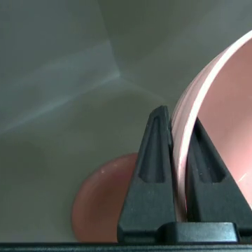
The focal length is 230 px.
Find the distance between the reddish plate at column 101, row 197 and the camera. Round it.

37 cm

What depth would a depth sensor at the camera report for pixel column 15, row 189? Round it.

44 cm

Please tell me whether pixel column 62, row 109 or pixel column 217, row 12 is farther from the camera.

pixel column 62, row 109

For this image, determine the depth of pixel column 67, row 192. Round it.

41 cm

